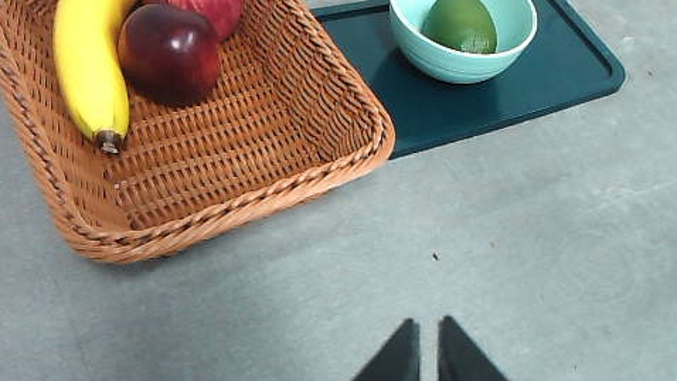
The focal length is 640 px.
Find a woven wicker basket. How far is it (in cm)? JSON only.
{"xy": [300, 146], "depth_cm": 44.9}
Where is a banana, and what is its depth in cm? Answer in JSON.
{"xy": [85, 38], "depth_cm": 40.9}
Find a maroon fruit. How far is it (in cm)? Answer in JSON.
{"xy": [170, 51], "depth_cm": 40.5}
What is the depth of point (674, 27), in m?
0.65
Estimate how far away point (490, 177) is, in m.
0.48
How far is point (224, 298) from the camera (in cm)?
38.1
